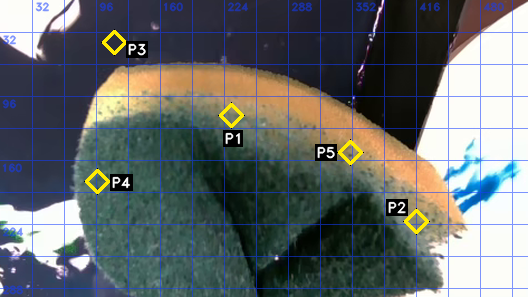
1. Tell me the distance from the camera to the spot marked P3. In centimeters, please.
Somewhere near 12.6 cm.
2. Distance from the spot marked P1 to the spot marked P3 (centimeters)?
~8.9 cm
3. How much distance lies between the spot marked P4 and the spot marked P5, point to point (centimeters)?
That's roughly 4.2 cm.
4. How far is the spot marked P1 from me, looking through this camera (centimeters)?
Estimated at 5.8 cm.
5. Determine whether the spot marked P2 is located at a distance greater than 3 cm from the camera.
yes
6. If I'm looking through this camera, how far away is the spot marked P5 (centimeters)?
It's about 6.2 cm away.
